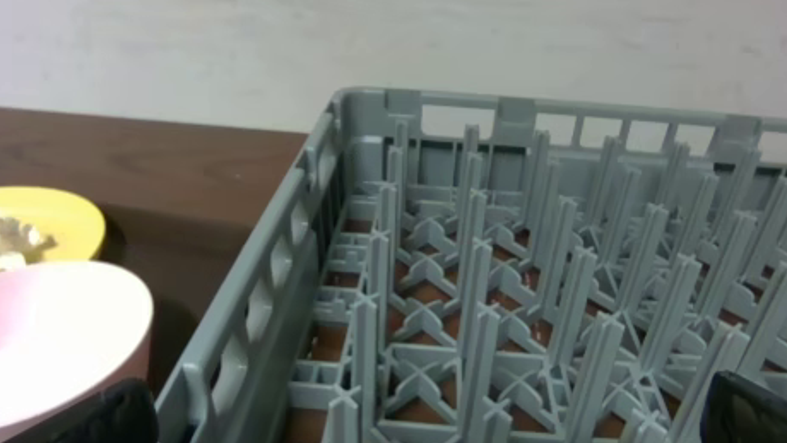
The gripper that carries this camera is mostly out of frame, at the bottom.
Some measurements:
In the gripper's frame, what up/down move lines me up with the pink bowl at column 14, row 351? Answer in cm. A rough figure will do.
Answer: Move the gripper 12 centimetres down.
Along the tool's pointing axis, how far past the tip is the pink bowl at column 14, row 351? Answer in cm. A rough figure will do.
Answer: About 17 centimetres along the axis.
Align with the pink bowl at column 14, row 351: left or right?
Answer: Left!
